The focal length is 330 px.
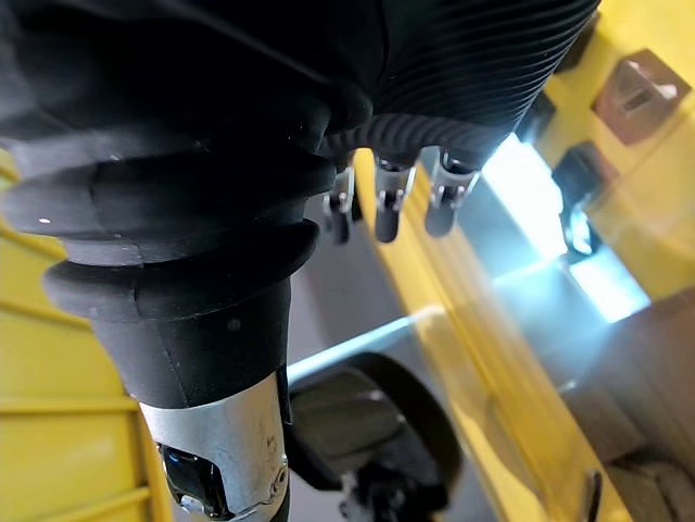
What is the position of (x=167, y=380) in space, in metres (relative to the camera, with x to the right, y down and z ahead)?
(-0.041, 0.026, 0.079)

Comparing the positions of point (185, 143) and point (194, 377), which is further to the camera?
point (194, 377)

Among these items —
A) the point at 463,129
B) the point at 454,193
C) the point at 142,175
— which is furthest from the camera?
the point at 454,193

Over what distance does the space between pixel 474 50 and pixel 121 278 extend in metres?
0.087

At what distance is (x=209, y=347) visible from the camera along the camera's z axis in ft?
0.253

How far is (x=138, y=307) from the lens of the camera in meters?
0.062

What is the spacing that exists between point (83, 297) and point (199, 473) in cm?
6.2

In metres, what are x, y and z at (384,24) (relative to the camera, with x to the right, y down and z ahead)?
(0.008, -0.045, 0.059)

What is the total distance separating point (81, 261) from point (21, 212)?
1.2cm

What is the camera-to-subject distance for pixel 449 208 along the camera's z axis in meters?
0.171

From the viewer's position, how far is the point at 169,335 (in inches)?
2.84

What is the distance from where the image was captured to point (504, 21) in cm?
6.8

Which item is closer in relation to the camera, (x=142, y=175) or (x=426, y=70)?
(x=142, y=175)

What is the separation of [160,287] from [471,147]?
0.340 feet

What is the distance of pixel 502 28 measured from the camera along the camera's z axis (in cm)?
6.9

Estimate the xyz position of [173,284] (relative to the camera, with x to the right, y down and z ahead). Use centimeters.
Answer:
(-3.1, 0.2, 6.2)

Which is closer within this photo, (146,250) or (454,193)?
(146,250)

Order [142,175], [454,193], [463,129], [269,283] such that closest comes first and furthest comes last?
[142,175] < [269,283] < [463,129] < [454,193]

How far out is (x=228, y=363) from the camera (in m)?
0.082

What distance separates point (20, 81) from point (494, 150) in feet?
0.420

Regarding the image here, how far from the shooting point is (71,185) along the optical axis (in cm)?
5.1

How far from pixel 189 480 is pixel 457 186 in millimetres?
157

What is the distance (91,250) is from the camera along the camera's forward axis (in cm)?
6.1
